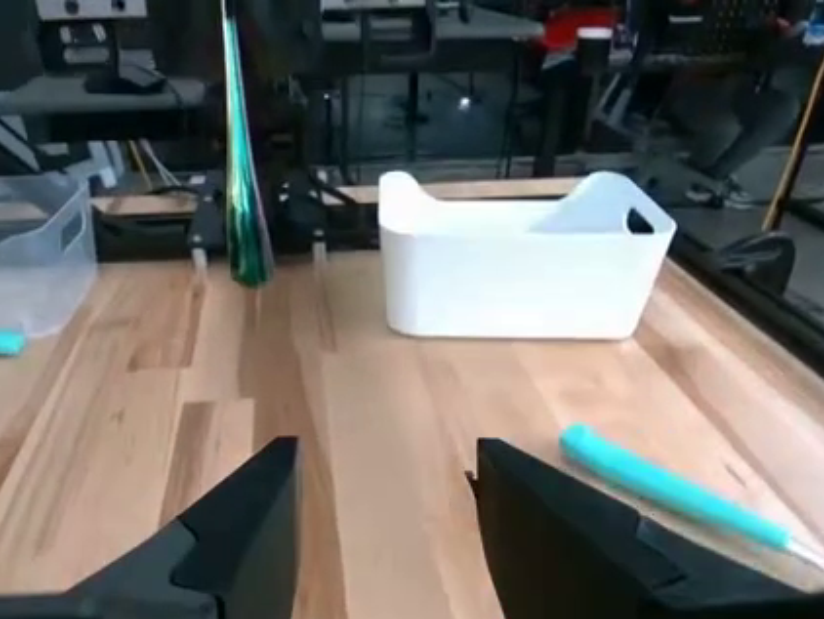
### is the teal handle seen at <604, 457> more right than the gripper fingers
1: Yes
2: No
1

### Along the line the hand is pointing, how far ahead of the fingertips does the teal handle seen at <604, 457> lie?
1: 7.5 inches
2: 21.2 inches
3: 12.7 inches
1

### How far above or below the gripper's pointing line does the teal handle seen at <604, 457> sit in the in-hand camera?
1: 4.4 inches up
2: 4.4 inches down
2

